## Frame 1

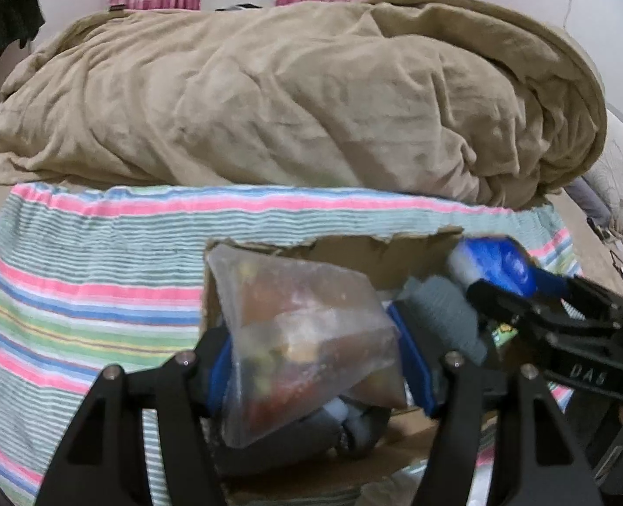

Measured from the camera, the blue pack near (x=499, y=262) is 14.9 centimetres away.
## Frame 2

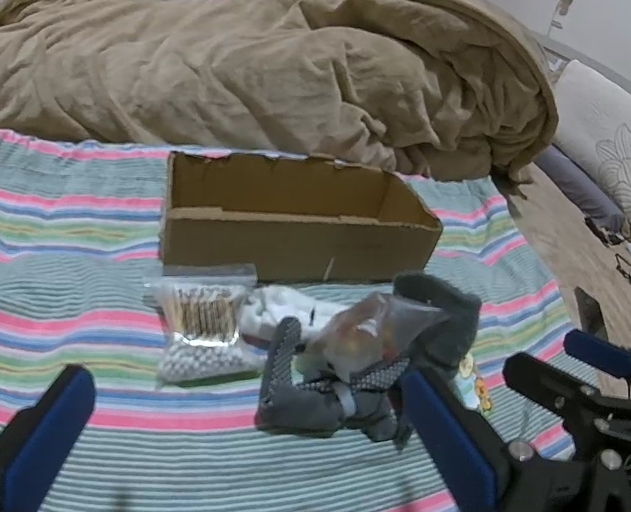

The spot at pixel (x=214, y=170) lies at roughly 36.5 centimetres from the camera.
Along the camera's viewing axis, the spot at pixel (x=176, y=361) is 22.1 centimetres out.
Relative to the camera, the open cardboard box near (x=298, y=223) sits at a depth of 28.7 centimetres.
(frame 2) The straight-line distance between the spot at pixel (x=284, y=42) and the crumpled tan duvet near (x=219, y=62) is 10.4 centimetres.
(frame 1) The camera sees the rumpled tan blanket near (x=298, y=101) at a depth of 23.9 centimetres.
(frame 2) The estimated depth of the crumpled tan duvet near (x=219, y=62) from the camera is 46.5 centimetres.
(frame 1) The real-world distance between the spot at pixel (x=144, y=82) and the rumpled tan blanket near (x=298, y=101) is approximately 19.4 centimetres.
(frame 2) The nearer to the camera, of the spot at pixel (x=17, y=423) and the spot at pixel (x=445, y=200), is the spot at pixel (x=17, y=423).
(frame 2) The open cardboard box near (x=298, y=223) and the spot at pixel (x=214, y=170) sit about 13.4 centimetres from each other.
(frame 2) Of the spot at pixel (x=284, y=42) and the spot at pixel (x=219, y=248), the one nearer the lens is the spot at pixel (x=219, y=248).
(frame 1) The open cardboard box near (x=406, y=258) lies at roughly 17.9 centimetres from the camera.
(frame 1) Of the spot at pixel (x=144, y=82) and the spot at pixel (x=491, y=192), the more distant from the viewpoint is the spot at pixel (x=491, y=192).
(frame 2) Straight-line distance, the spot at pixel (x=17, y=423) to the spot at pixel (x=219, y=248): 22.6 centimetres.
